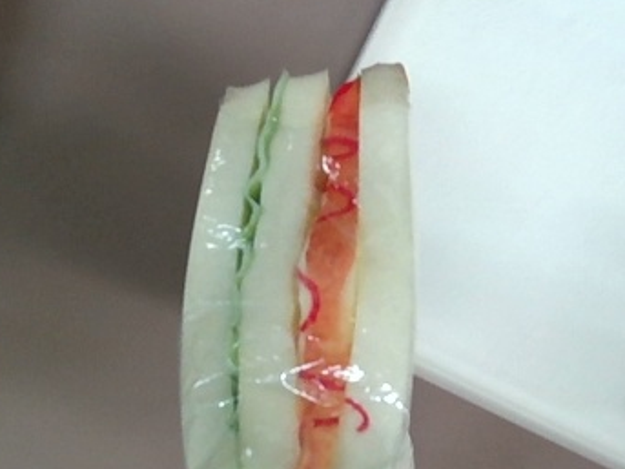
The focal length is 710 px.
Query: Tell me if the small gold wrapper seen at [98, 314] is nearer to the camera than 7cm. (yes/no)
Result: not in this picture
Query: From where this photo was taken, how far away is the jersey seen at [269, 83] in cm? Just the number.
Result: jersey not found
Query: Tell me how far into the scene the sandwich seen at [299, 343] sits, measured from the camera. (Unit: cm) Just the number.
Result: 13.7
Query: How far do you reckon the spot at [252, 166] is from the spot at [299, 422] in cm? Just the number.
Result: 5.4
